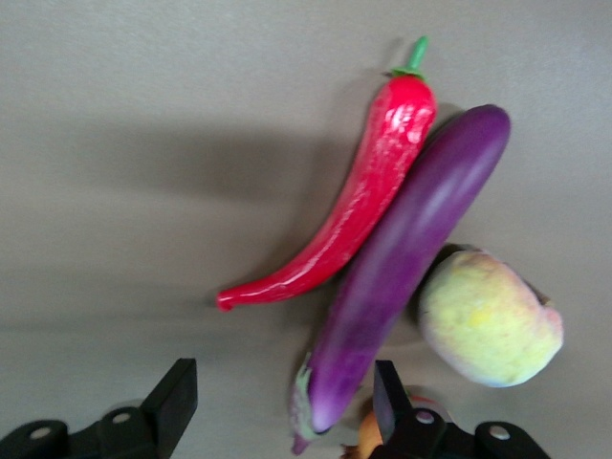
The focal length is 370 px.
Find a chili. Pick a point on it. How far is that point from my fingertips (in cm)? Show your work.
Where the fingertips would meet: pixel (285, 373), depth ≈ 16.4 cm
Chili: pixel (359, 210), depth ≈ 18.6 cm
Ahead = object depth - fingertip depth = 18.6 - 16.4 = 2.2 cm
Right of the fingertips ≈ 3.5 cm
Down from the fingertips ≈ -7.4 cm
Distance = sqrt(ahead^2 + right^2 + down^2) = sqrt(2.2^2 + 3.5^2 + (-7.4)^2) = 8.5 cm
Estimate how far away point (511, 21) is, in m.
0.191
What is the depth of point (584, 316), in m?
0.290
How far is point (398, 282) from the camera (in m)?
0.194
